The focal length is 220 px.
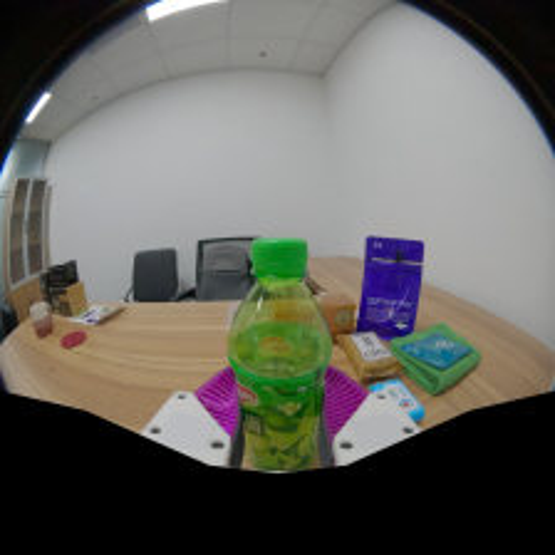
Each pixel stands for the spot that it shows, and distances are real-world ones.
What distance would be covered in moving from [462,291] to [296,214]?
4.130 feet

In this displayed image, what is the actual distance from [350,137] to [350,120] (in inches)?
5.61

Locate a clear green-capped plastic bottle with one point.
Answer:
(281, 348)

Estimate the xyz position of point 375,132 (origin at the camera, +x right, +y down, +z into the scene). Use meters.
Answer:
(0.551, -0.820, 0.936)

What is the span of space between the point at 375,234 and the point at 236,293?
0.833 metres

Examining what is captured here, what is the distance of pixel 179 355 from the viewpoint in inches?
13.02

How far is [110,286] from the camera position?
1492 mm

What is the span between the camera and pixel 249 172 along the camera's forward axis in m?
1.469

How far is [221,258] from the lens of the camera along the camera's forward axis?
1.158 m

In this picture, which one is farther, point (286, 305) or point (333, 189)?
point (333, 189)

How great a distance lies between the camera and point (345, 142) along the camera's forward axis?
1.279 metres

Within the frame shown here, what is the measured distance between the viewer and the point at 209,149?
4.550 ft

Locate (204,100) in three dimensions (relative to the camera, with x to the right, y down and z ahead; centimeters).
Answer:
(-62.9, -148.6, 127.0)

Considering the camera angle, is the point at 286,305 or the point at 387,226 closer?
the point at 286,305

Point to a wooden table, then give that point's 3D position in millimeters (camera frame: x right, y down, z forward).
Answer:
(149, 335), at (-273, 126, 386)

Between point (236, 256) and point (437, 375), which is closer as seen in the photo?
point (437, 375)

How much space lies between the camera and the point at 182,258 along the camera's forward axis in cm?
154.2

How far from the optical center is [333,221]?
162.5 centimetres

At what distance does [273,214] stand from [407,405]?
1.518 metres
